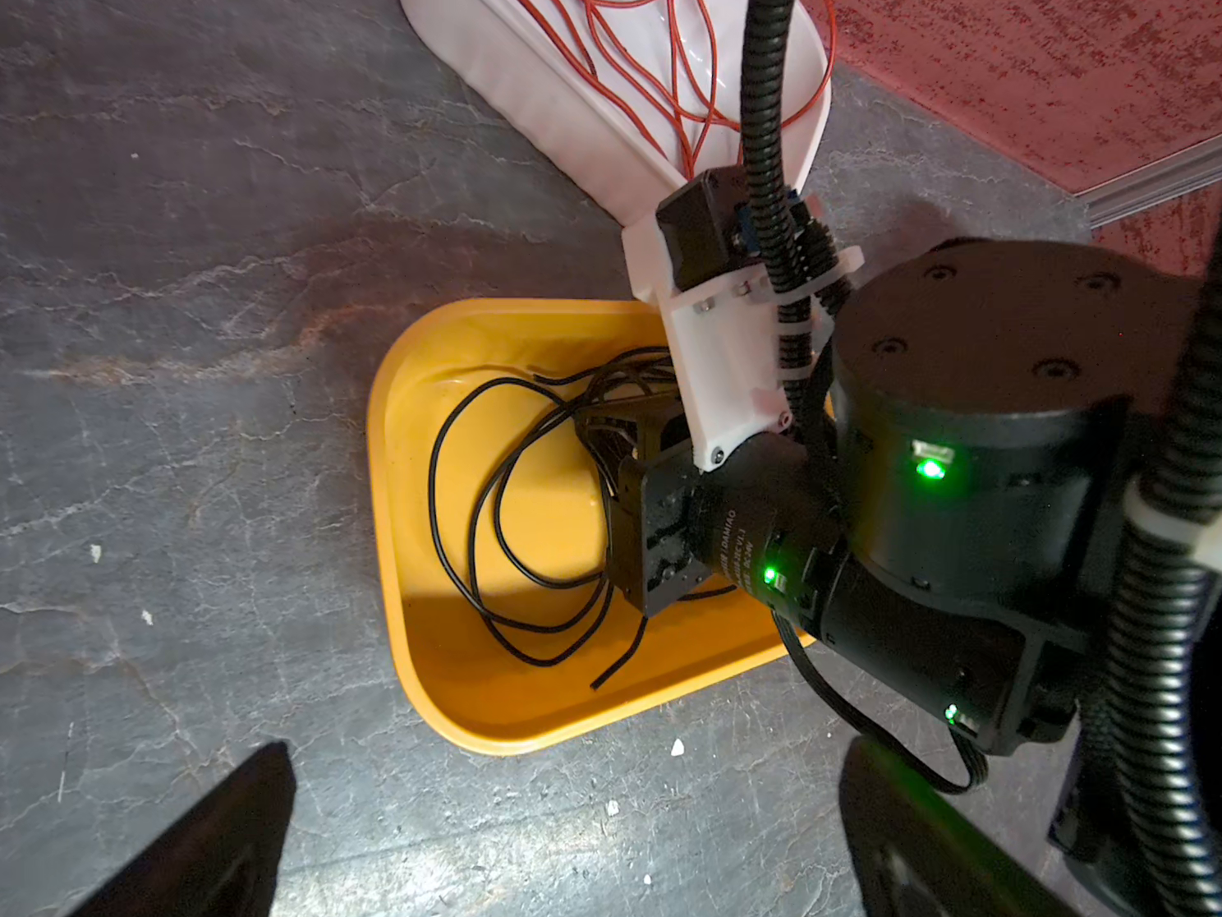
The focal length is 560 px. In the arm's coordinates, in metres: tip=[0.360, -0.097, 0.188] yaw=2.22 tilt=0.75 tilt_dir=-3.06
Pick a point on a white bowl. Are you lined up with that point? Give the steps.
White bowl: pixel (553, 111)
Spot straight below the gripper: (414, 657)
Gap right in the picture ≈ 0.063 m
Gap up in the picture ≈ 0.235 m
Picture right, in the arm's axes = (cos(yaw), sin(yaw)) = (cos(2.22), sin(2.22)) = (-0.605, 0.797)
Picture up, in the arm's axes = (-sin(yaw), cos(yaw)) = (-0.797, -0.605)
Move = gap right × picture right + gap up × picture up = 0.063 × (-0.605, 0.797) + 0.235 × (-0.797, -0.605) = (-0.225, -0.092) m
Target = tip + move = (0.360, -0.097) + (-0.225, -0.092) = (0.135, -0.189) m
Distance to move = √((-0.225)² + (-0.092)²) = 0.243 m
Lined up (within 0.02 m)? 0.243 ≥ 0.02, so no
